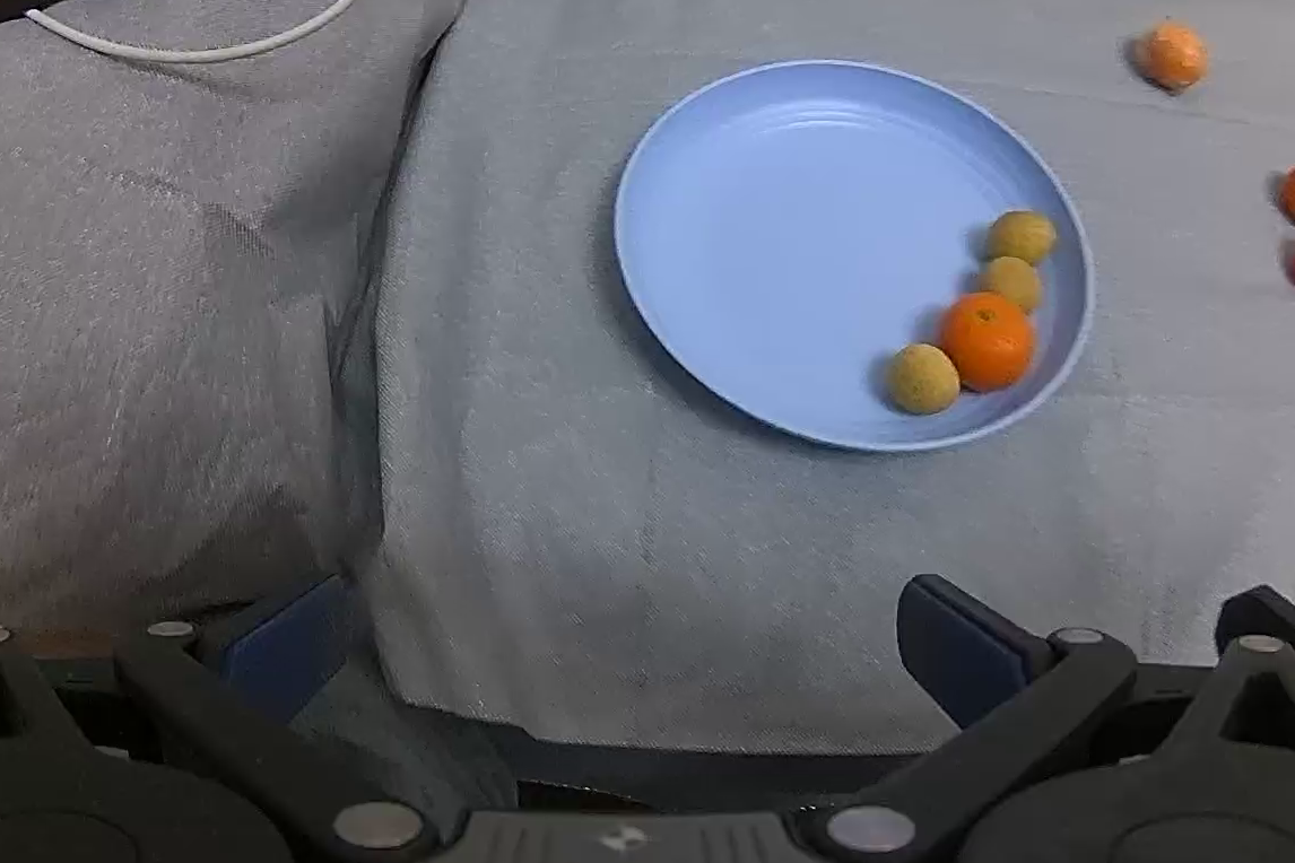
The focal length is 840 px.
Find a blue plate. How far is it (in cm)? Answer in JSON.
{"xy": [800, 212], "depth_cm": 34.9}
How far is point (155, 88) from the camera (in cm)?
21.8
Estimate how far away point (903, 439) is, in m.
0.288
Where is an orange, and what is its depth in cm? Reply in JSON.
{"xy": [989, 334], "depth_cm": 29.1}
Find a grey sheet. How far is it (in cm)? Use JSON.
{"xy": [606, 559], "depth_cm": 28.9}
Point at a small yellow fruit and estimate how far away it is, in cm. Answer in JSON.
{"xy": [920, 381], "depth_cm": 29.2}
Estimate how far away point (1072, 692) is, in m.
0.078
